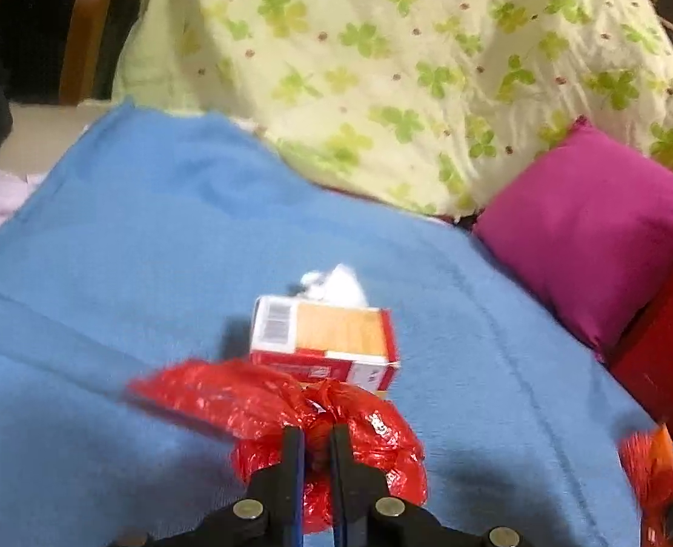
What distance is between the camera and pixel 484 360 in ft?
1.007

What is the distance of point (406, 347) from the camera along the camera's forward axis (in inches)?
11.42

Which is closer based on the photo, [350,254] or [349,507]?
[349,507]

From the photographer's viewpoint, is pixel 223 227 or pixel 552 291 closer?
pixel 223 227

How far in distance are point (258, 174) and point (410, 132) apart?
466 mm

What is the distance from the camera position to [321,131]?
72.7cm

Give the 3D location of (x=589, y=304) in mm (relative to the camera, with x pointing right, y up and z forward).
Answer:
(359, -26, 438)

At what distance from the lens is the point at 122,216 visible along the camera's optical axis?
0.339 m

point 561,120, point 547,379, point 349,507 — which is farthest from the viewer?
point 561,120

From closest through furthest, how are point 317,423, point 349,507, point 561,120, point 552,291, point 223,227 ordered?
1. point 349,507
2. point 317,423
3. point 223,227
4. point 552,291
5. point 561,120

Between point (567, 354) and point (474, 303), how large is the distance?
0.142 metres

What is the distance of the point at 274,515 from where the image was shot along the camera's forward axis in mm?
74

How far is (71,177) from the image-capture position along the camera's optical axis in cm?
35.8

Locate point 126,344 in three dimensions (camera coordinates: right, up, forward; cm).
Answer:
(-13.0, -4.0, 20.1)

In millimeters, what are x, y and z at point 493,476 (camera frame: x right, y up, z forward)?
(104, -124, 197)

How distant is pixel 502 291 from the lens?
0.481m

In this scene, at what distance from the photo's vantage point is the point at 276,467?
0.092m

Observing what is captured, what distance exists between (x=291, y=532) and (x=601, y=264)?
53.5 cm

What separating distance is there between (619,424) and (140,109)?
75.4 cm

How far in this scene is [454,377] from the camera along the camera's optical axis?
0.274 meters

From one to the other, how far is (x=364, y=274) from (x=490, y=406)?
183mm

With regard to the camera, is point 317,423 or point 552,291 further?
point 552,291

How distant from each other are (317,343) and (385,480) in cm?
11.4
